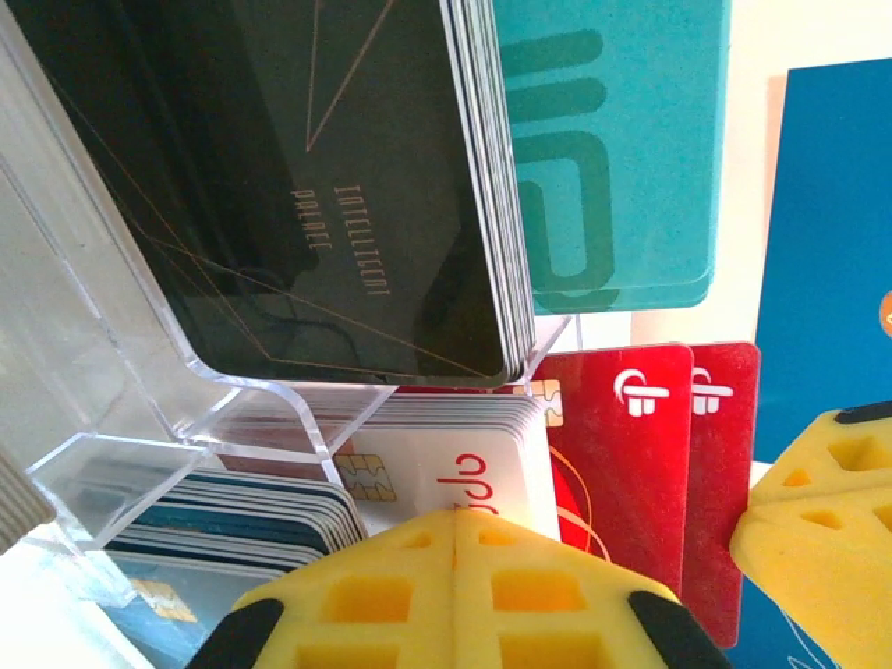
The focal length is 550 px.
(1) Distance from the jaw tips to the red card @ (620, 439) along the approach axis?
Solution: 11 millimetres
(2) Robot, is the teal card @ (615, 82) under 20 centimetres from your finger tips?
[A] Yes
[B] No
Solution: [A]
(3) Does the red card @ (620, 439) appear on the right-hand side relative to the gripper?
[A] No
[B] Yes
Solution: [B]
